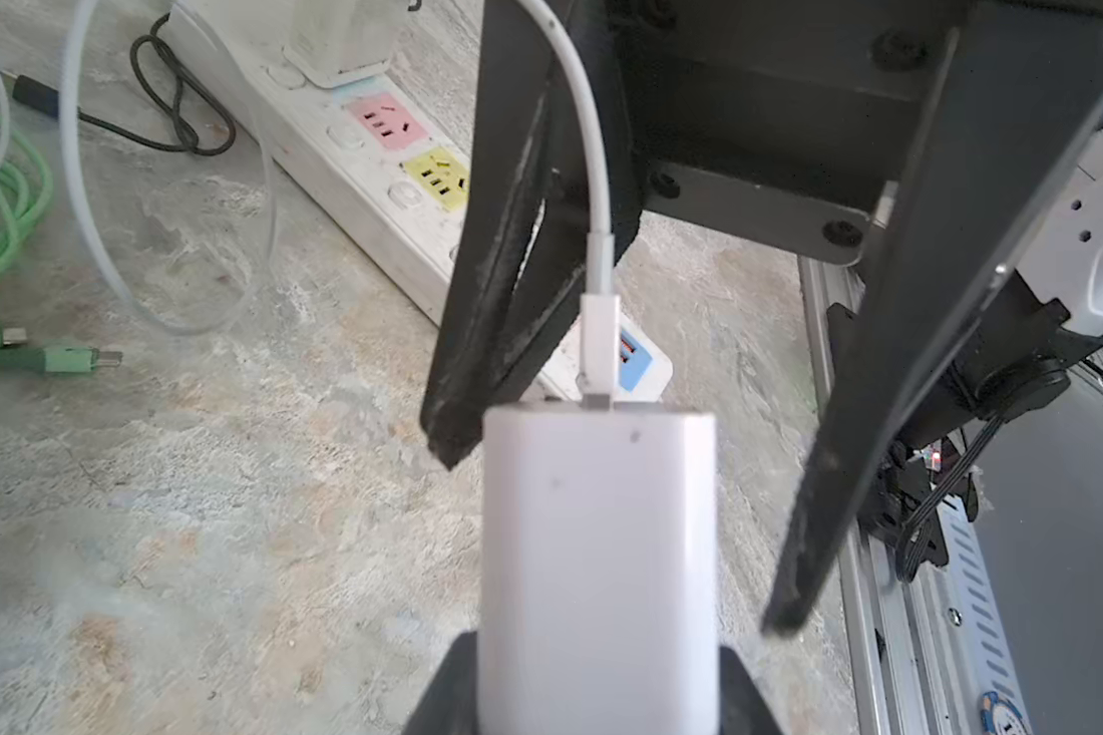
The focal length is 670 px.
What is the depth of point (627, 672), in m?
0.077
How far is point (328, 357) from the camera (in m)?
0.296
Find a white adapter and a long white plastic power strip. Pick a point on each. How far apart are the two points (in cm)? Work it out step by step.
White adapter: pixel (349, 19), depth ~ 32.6 cm
Long white plastic power strip: pixel (369, 156), depth ~ 33.9 cm
Gap across the image ~ 6.0 cm
Depth gap = 33.9 - 32.6 = 1.3 cm
Total distance = sqrt(gap across the image**2 + depth gap**2) = sqrt(6.0**2 + 1.3**2) = 6.1 cm
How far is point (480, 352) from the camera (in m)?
0.106
